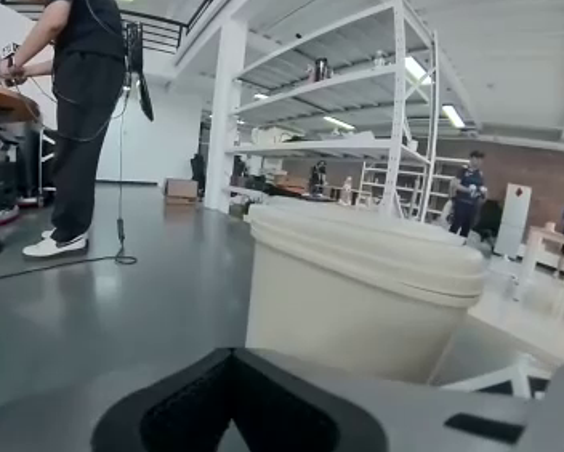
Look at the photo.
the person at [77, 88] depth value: 698 mm
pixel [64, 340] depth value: 422 mm
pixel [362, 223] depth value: 241 mm
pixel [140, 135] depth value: 4660 mm
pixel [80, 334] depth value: 466 mm
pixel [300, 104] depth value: 2054 mm
